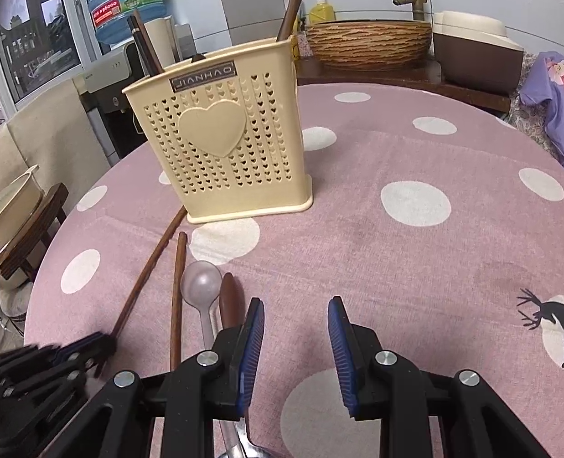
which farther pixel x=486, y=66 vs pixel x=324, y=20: pixel x=324, y=20
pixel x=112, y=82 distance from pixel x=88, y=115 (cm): 24
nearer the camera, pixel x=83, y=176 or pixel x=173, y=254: pixel x=173, y=254
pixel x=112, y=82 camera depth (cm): 67
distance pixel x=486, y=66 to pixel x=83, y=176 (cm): 127
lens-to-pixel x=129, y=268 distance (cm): 26
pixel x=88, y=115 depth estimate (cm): 81
